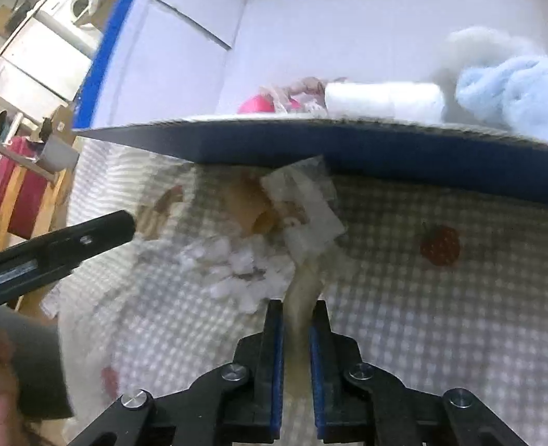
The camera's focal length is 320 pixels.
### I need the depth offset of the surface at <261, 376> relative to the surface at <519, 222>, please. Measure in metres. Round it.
-0.05

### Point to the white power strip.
no white power strip in this image

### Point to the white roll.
<383, 100>

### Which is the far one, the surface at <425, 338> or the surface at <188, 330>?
surface at <188, 330>

